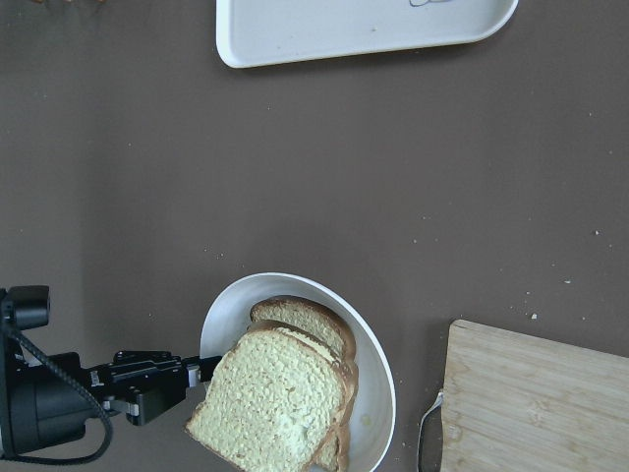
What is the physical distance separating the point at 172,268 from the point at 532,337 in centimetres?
43.1

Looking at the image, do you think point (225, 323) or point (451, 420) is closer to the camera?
point (451, 420)

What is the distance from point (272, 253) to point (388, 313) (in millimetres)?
145

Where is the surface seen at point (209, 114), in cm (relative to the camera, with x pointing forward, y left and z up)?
(52.6, 12.3, 13.9)

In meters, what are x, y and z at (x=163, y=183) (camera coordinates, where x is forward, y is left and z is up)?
(0.586, 0.196, 0.066)

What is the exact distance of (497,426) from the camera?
35.3cm

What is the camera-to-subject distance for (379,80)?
1.318 ft

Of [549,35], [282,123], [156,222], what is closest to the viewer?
[549,35]

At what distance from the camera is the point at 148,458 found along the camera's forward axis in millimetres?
664

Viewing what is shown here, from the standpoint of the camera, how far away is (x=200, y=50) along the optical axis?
0.526 meters

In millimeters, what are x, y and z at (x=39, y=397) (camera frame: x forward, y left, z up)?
(329, 201, -119)

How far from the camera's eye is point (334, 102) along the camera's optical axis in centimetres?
43.0

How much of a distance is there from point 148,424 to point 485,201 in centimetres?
56.5

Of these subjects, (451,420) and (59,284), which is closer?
(451,420)

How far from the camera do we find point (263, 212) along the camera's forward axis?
1.618ft

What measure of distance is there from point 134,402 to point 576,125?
15.35 inches

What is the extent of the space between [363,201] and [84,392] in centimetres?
27.5

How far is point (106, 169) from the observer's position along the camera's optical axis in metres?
0.657

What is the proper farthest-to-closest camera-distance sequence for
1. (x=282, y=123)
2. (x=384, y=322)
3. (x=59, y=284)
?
1. (x=59, y=284)
2. (x=282, y=123)
3. (x=384, y=322)

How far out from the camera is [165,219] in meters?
0.591

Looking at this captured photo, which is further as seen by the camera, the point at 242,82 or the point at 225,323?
the point at 242,82

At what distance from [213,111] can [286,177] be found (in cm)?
13.0

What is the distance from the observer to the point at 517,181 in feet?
1.133
